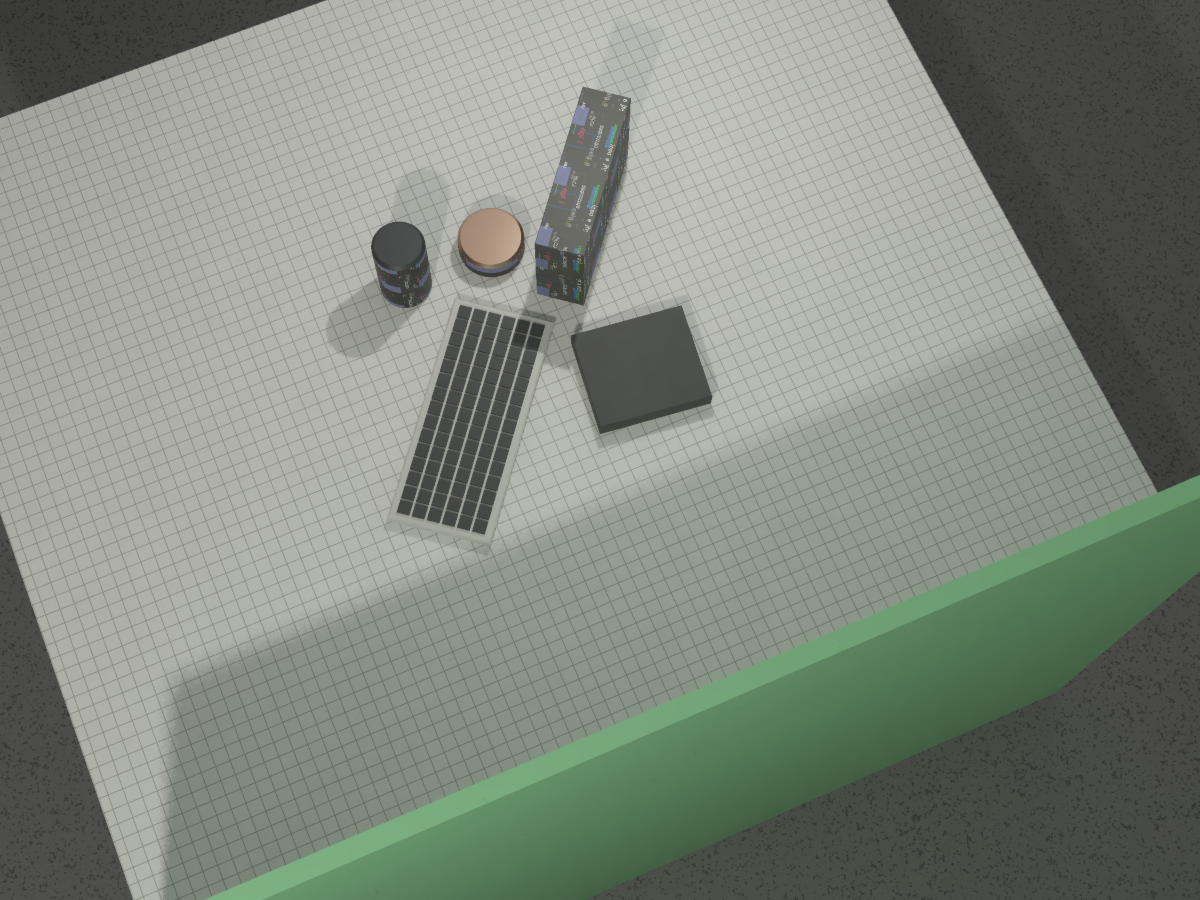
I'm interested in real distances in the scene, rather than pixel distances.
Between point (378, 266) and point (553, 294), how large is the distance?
23.2 cm

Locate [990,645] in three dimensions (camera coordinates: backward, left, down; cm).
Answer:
(-214.6, -44.3, 22.2)

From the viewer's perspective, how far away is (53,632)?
225.9 cm

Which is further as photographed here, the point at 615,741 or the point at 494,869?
the point at 494,869

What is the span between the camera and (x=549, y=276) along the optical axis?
234.5cm

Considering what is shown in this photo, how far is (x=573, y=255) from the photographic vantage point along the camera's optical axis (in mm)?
2267

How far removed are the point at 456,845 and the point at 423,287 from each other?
0.79 m

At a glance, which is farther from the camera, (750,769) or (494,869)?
(750,769)

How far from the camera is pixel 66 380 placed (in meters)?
2.36

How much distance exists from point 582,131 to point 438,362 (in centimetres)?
33.7

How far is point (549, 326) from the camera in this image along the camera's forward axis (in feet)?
7.80

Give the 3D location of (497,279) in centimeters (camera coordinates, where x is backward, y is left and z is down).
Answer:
(-241.4, 13.1, -21.8)

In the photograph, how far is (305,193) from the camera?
2.45 metres

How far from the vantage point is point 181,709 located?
2231 millimetres

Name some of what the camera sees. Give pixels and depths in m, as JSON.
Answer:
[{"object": "box", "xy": [582, 196], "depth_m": 2.286}]

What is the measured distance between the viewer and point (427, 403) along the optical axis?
2344mm

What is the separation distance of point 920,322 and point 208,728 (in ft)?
3.32

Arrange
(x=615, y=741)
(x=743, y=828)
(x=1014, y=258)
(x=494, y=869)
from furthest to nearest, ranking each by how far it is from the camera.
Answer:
(x=743, y=828) > (x=1014, y=258) > (x=494, y=869) > (x=615, y=741)
